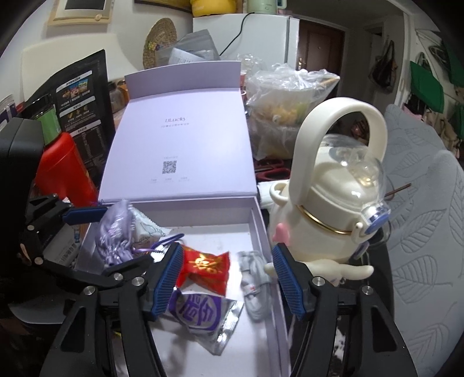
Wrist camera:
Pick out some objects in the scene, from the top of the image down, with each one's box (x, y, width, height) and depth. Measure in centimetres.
clear plastic bag: [237, 54, 30, 30]; 46.2 cm
lavender gift box: [76, 61, 214, 316]; 23.5 cm
clear plastic bag: [246, 64, 94, 96]; 26.8 cm
red scissors: [254, 158, 37, 24]; 34.2 cm
red candy wrapper: [176, 246, 54, 50]; 17.7 cm
white coiled cable: [238, 251, 34, 71]; 19.3 cm
purple silver snack packet: [168, 289, 76, 67]; 13.6 cm

